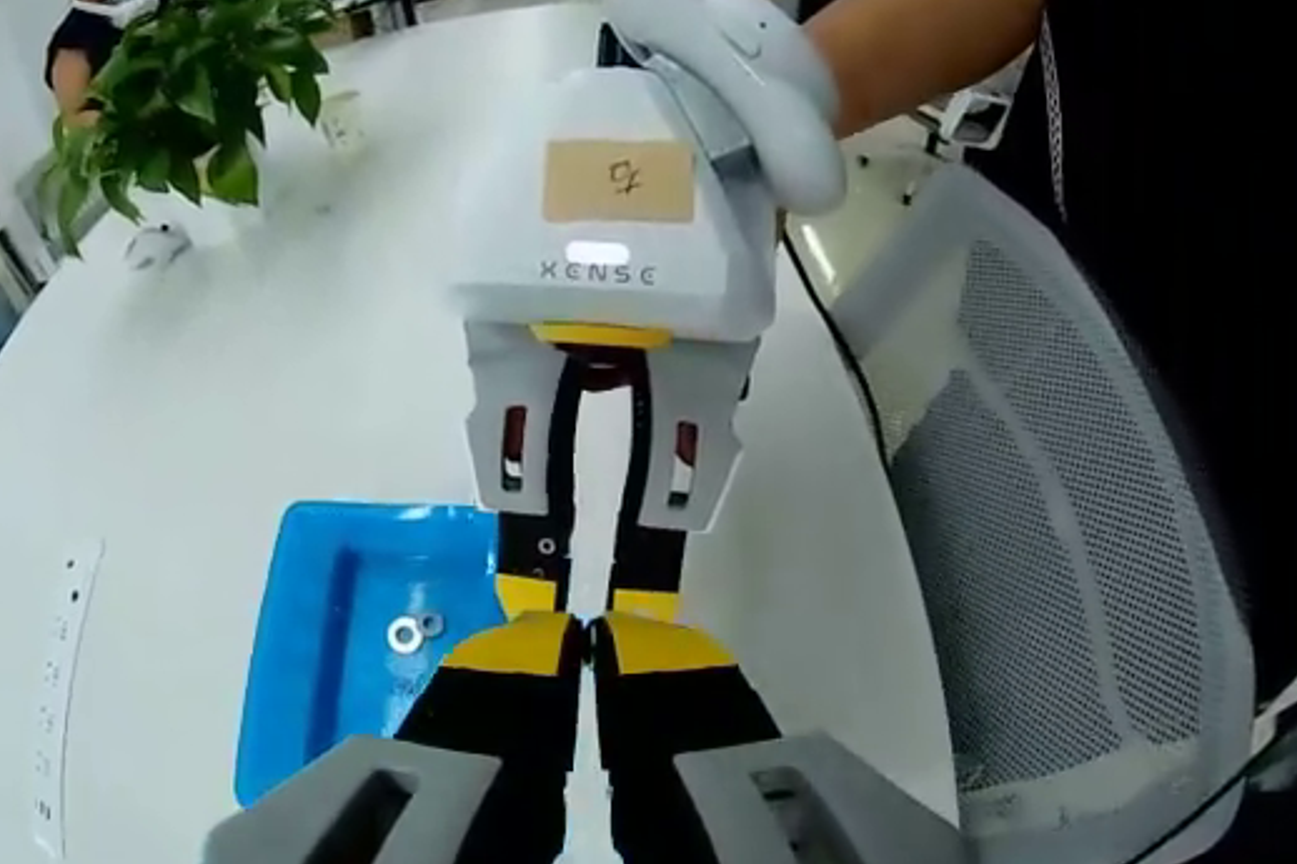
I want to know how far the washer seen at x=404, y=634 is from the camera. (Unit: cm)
24.2 centimetres.

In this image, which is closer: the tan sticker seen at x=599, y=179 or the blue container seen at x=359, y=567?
The tan sticker.

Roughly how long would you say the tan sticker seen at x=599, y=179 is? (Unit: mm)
26 millimetres.

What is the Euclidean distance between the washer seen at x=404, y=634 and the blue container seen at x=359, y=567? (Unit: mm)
50 millimetres.

